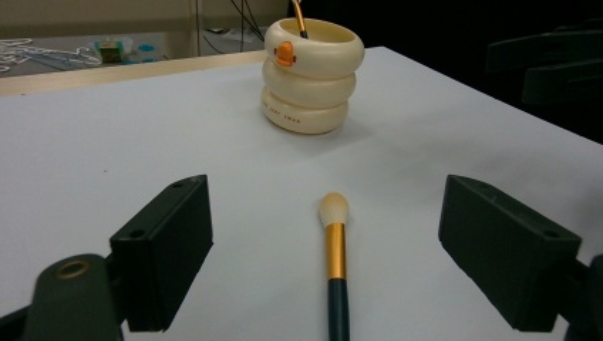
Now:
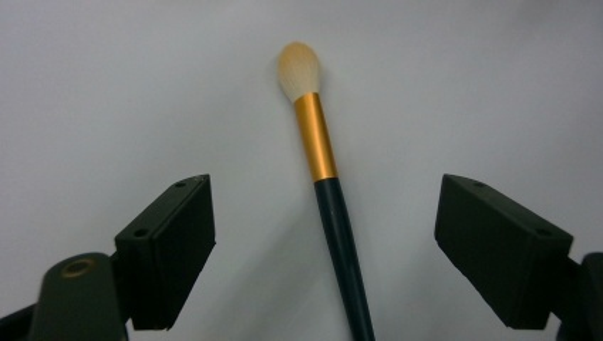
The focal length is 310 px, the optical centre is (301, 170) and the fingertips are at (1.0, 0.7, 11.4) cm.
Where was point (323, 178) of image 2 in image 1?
[336, 277]
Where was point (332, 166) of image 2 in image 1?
[344, 272]
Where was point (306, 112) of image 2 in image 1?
[333, 234]
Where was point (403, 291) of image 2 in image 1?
out of view
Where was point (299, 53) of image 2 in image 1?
[337, 198]
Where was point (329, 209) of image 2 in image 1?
[335, 299]
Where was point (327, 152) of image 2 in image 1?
[342, 262]
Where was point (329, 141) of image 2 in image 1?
[345, 256]
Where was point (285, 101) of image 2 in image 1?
[319, 225]
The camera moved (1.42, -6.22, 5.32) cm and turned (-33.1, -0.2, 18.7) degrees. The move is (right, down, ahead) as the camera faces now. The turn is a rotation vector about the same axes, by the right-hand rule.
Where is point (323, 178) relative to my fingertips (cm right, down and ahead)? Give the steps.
In image 1: (336, 277)
Lens distortion: small
Without the rotation = (336, 277) rotated by (33.1, 0.2, -18.7) degrees = (339, 79)
Disparity in y = 79 - 178 = -99 px
Pixels from centre = 79 - 170 = -91 px
Depth = (focal length · move down - pixels from centre · move ahead) / disparity = (310 · (-6.22) - (-91) · 5.32) / (-99) = (-1928.2 - (-484.12)) / (-99) = -1444.08 / (-99) = 14.6 cm
Right of the camera = (x - centre x) · depth / focal length = (323 - 301) · 14.6 / 310 = 1.0 cm
Down from the camera = (y - centre y) · depth / focal length = (178 - 170) · 14.6 / 310 = 0.4 cm
From the fingertips = (right, down, depth) - fingertips = (1.0, 0.4, 14.6) - (1.0, 0.7, 11.4) = (0.0, -0.3, 3.2) cm
Between the fingers? no
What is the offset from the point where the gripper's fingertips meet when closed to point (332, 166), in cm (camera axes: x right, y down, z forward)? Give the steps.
In image 1: (344, 272)
Lens distortion: small
Without the rotation = (344, 272) rotated by (33.1, 0.2, -18.7) degrees = (346, 71)
Disparity in y = 71 - 166 = -95 px
Pixels from centre = 71 - 170 = -99 px
Depth = (focal length · move down - pixels from centre · move ahead) / disparity = (310 · (-6.22) - (-99) · 5.32) / (-95) = (-1928.2 - (-526.68)) / (-95) = -1401.52 / (-95) = 14.8 cm
Right of the camera = (x - centre x) · depth / focal length = (332 - 301) · 14.8 / 310 = 1.5 cm
Down from the camera = (y - centre y) · depth / focal length = (166 - 170) · 14.8 / 310 = -0.2 cm
From the fingertips = (right, down, depth) - fingertips = (1.5, -0.2, 14.8) - (1.0, 0.7, 11.4) = (0.5, -0.9, 3.4) cm
Between the fingers? no
